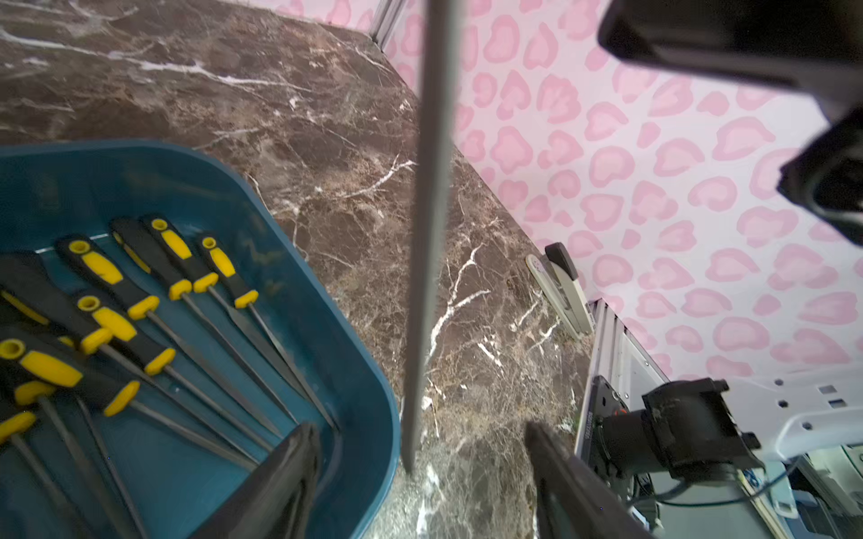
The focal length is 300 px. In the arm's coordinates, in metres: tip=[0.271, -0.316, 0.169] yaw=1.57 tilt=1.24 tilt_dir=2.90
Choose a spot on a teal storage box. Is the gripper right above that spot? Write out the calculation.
Teal storage box: pixel (353, 354)
Going straight down, the gripper lands at: (282, 489)
Error right in the image: about 0.012 m
Error up in the image: about 0.067 m
Image right, in the arm's axes = (cos(yaw), sin(yaw)) = (cos(1.57), sin(1.57)) = (0.001, 1.000)
Image up, in the arm's axes = (-sin(yaw), cos(yaw)) = (-1.000, 0.001)
Move = error right * image right + error up * image up = 0.012 * (0.001, 1.000) + 0.067 * (-1.000, 0.001) = (-0.067, 0.012) m
Target = tip + move = (0.271, -0.316) + (-0.067, 0.012) = (0.204, -0.304) m
Distance to move = sqrt((-0.067)^2 + 0.012^2) = 0.068 m
Lined up (within 0.02 m)? 0.068 >= 0.02, so no
